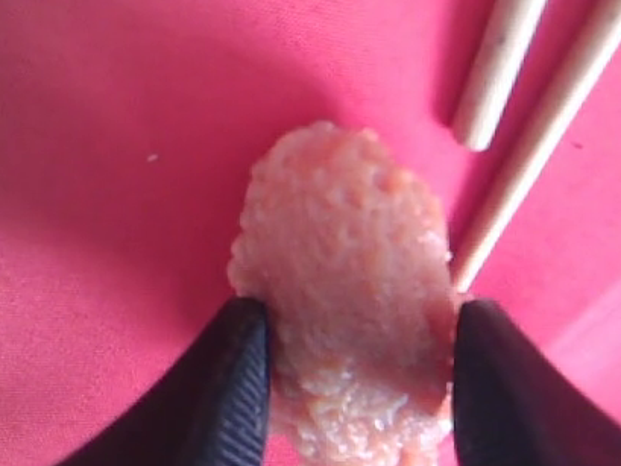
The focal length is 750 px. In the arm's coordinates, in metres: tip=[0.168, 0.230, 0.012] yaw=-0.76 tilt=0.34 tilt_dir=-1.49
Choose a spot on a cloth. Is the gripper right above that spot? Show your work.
Cloth: at (100, 116)
Spot straight below the gripper: (366, 357)
Error right in the image ≈ -0.034 m
Error up in the image ≈ 0.038 m
Image right, in the arm's axes = (cos(yaw), sin(yaw)) = (cos(-0.76), sin(-0.76)) = (0.725, -0.689)
Image up, in the arm's axes = (-sin(yaw), cos(yaw)) = (0.689, 0.725)
Move = error right × image right + error up × image up = -0.034 × (0.725, -0.689) + 0.038 × (0.689, 0.725) = (0.002, 0.051) m
New position = tip + move = (0.168, 0.230) + (0.002, 0.051) = (0.170, 0.281) m
Distance to move = √(0.002² + 0.051²) = 0.051 m
Lined up (within 0.02 m)? 0.051 ≥ 0.02, so no
